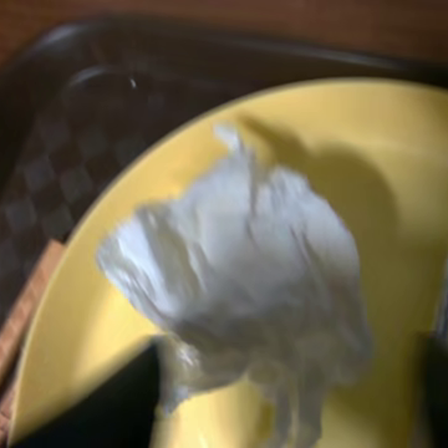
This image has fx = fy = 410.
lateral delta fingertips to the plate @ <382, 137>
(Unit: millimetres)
32 mm to the right, more or less.
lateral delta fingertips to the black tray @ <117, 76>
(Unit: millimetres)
68 mm to the left, more or less.
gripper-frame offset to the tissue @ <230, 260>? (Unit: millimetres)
Shift 12 mm to the left, 24 mm up and 10 mm forward.
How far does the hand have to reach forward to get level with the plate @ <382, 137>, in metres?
The plate @ <382, 137> is 0.058 m ahead.
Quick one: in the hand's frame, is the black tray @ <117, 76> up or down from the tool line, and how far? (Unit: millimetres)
It's 57 mm up.
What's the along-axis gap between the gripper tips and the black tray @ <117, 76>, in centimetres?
Something like 10.0 cm.
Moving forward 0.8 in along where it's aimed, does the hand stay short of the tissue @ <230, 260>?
no
